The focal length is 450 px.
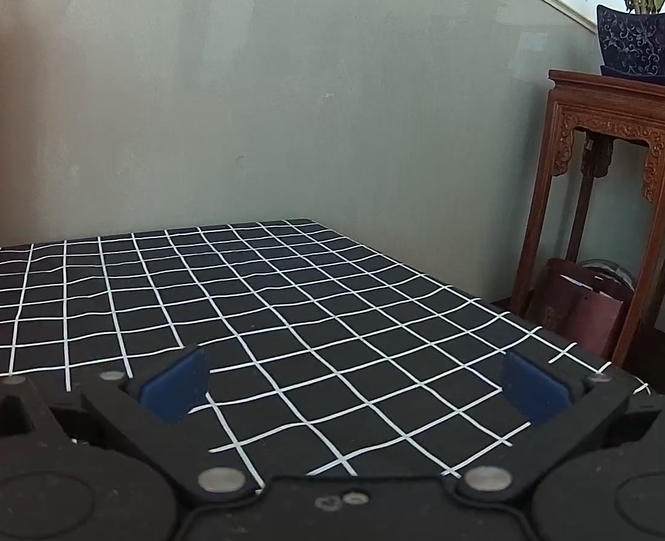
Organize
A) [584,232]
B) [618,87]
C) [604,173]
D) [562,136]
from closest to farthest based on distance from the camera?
[618,87], [562,136], [604,173], [584,232]

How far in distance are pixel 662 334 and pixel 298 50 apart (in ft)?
3.579

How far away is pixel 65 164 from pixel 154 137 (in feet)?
0.412

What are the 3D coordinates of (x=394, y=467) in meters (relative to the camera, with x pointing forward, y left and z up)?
(0.226, -0.032, -0.107)

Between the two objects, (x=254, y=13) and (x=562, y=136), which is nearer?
(x=254, y=13)

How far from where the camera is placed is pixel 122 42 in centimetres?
47.9

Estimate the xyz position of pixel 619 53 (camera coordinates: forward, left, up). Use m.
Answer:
(0.701, -0.579, 0.433)

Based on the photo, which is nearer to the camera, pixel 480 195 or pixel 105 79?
pixel 105 79

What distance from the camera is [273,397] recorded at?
28.2cm

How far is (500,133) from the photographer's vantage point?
0.910m

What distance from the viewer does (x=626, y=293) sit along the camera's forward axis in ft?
2.738

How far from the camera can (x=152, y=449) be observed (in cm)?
6.5

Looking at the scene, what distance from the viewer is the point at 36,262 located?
1.424 ft

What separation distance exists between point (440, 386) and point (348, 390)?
64 millimetres

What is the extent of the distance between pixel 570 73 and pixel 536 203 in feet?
0.932

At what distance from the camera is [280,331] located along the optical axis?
0.364 metres

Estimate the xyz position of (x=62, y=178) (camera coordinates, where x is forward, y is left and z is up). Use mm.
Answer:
(496, 348, 112)

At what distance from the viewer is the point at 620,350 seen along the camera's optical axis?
2.502 feet

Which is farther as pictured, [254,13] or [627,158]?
[627,158]

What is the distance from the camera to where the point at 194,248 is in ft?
1.742

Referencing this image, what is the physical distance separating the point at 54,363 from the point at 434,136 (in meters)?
0.734

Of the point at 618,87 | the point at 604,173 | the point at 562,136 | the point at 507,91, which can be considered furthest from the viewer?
the point at 604,173

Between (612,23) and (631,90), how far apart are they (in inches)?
6.74
